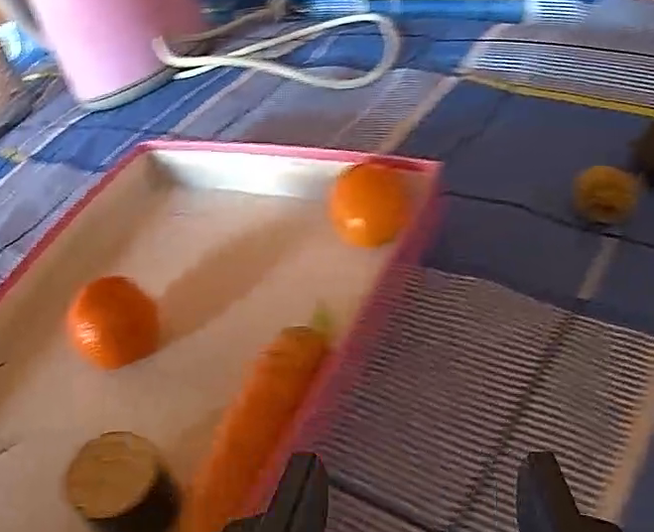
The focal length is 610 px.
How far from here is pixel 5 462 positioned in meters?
0.234

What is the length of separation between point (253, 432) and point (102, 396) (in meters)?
0.097

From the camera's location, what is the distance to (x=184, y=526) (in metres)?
0.176

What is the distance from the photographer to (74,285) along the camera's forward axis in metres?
0.312

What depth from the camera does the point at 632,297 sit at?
22.3cm

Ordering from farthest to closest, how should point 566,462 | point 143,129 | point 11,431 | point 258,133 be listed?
point 143,129 > point 258,133 > point 11,431 > point 566,462

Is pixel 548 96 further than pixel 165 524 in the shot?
Yes

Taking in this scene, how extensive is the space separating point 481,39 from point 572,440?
0.313 m

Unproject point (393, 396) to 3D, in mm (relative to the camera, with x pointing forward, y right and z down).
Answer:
(216, 24, 47)

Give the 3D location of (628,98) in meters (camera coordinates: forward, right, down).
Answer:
(0.321, 0.175, -0.102)

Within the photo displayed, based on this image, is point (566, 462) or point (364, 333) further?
point (364, 333)

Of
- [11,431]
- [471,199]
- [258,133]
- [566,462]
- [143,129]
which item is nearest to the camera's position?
[566,462]

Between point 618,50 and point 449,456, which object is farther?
point 618,50

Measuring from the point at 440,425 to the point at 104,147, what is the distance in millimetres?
359

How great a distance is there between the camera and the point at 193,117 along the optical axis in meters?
0.439

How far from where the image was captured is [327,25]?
20.03 inches

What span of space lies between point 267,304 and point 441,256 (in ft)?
0.259

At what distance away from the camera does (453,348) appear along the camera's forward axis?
225 millimetres

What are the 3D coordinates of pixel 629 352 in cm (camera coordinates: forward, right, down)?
(20.4, 11.1, 3.2)

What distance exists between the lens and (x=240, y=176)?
33.2cm

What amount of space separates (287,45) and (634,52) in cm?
28.7

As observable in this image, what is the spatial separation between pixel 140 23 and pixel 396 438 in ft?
1.424

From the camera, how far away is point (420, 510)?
0.588ft
